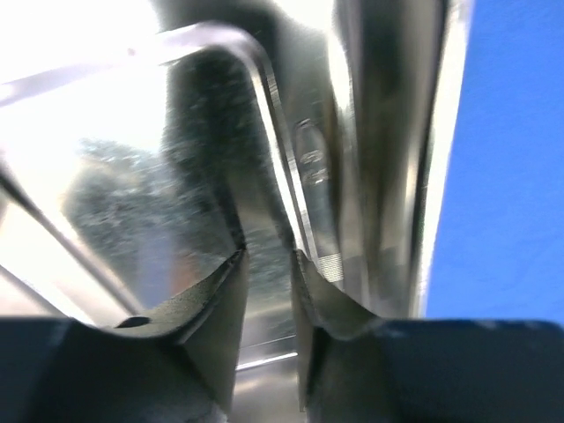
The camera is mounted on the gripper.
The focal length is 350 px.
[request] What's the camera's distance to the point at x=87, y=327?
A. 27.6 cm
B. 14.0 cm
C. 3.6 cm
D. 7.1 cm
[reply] C
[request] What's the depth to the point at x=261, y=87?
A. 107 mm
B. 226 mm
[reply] A
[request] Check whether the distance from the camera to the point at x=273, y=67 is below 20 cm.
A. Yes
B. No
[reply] A
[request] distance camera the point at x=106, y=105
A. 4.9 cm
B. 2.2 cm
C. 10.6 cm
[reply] C
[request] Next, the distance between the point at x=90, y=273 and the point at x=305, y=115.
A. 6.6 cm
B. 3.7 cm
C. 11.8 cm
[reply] C
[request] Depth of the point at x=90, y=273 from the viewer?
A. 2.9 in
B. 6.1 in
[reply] B
